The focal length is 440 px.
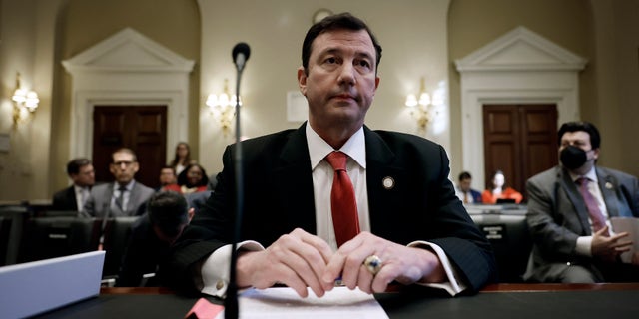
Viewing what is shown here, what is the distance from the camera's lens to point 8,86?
21.7 ft

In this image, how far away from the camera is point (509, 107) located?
706 cm

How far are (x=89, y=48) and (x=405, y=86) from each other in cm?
508

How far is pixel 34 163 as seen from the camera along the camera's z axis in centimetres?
683

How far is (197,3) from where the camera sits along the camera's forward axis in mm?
7039

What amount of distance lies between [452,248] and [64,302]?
0.79m

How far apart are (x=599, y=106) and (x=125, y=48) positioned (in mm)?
7403

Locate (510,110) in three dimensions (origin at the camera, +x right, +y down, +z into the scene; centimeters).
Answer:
(304, -79, 705)

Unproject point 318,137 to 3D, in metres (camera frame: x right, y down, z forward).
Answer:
(0.00, -0.07, 1.33)

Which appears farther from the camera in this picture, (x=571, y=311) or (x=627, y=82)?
(x=627, y=82)

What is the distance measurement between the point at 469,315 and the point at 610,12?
303 inches

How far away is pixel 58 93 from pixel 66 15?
1310mm

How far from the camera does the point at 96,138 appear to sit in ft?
23.4

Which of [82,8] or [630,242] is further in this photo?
[82,8]

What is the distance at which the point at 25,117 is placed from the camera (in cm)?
673

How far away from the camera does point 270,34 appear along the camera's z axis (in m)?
6.72

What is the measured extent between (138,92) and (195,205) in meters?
4.71

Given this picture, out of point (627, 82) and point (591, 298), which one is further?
point (627, 82)

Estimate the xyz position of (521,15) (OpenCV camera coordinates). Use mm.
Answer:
(3280, -2341, 7188)

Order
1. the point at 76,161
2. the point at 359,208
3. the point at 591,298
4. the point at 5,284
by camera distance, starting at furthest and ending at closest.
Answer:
the point at 76,161 > the point at 359,208 > the point at 591,298 > the point at 5,284

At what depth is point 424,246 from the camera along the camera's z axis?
1014mm

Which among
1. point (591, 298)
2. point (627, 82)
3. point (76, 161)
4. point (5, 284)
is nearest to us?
point (5, 284)

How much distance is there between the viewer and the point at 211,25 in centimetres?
672
